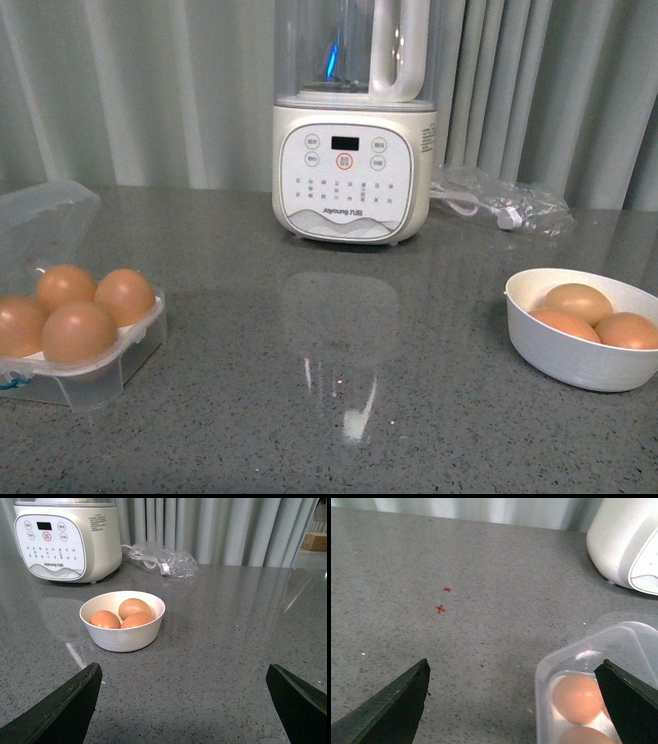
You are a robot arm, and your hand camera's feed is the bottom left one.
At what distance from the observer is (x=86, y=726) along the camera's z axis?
3.37 inches

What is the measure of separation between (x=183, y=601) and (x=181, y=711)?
0.262 m

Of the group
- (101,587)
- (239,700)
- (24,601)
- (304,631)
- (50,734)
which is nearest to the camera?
(50,734)

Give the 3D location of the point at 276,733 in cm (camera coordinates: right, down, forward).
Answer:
(10.3, 10.0, 18.4)

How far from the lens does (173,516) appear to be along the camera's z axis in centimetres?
61.6

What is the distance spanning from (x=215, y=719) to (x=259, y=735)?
40 mm

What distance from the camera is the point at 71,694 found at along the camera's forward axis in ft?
0.243

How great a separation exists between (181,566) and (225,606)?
0.649 ft

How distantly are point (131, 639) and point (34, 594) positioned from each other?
310 millimetres

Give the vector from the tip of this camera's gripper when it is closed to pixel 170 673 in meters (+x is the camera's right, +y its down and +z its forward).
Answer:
(-0.001, 0.038, 0.145)

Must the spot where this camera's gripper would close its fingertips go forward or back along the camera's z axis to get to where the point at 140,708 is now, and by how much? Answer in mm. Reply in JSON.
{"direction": "forward", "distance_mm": 102}

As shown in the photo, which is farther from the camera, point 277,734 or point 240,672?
point 240,672

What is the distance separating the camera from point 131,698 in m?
0.213

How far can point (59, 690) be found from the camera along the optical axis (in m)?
0.076

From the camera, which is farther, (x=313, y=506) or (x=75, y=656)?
(x=313, y=506)

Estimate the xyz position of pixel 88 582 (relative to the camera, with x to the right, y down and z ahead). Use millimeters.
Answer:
(-182, -99, 491)

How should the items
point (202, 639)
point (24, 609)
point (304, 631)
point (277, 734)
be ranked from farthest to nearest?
1. point (24, 609)
2. point (304, 631)
3. point (202, 639)
4. point (277, 734)

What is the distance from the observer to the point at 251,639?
1.012 ft

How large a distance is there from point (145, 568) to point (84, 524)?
0.223 meters

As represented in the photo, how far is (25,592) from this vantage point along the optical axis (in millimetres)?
444

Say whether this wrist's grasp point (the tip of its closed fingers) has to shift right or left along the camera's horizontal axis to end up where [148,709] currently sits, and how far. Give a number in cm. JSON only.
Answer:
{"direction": "left", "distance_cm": 2.3}

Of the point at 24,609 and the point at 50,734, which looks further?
the point at 24,609

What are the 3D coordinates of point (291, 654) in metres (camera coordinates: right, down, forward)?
(0.178, 0.043, 0.280)

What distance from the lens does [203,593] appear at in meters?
0.464

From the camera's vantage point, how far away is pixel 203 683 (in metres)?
0.233

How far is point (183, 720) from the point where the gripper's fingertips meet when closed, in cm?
11.6

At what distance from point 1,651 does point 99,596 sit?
15.1 centimetres
